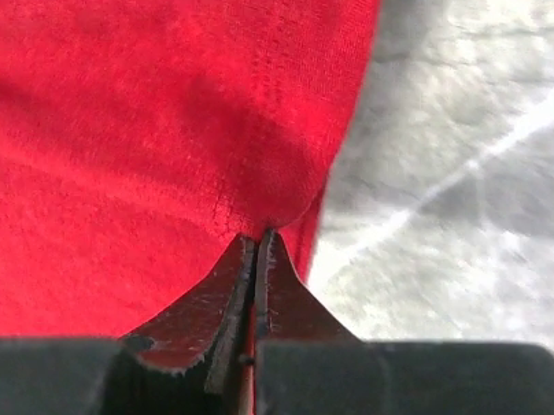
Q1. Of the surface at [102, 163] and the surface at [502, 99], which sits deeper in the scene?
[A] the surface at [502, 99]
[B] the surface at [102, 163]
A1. B

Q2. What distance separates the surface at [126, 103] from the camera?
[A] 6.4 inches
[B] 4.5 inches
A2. A

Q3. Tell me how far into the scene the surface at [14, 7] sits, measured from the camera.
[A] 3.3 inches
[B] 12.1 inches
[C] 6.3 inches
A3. C

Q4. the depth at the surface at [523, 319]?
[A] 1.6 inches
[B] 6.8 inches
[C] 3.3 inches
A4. B

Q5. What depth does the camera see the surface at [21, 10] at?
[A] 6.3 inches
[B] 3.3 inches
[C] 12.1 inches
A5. A

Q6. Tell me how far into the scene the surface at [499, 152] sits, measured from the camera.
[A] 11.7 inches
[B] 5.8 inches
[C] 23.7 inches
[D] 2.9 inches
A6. B

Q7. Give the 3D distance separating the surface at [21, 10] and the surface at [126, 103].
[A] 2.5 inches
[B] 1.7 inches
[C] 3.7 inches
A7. B

